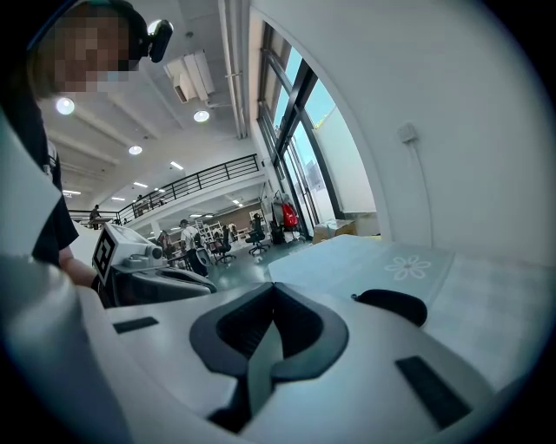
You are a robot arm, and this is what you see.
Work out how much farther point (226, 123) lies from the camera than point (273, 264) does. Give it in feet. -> Around 11.6 feet
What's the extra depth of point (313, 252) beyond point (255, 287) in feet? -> Around 2.2 feet
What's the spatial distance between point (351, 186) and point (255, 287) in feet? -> Around 5.6 feet
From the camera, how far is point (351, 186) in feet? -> Around 4.7 feet
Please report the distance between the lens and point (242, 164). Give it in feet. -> Around 15.5 feet
